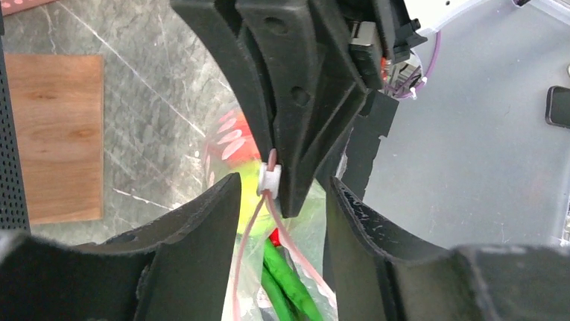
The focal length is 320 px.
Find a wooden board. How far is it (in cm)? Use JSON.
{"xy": [55, 82], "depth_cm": 42.4}
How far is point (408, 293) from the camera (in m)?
0.049
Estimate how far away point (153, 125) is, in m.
0.454
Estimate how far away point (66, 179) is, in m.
0.413
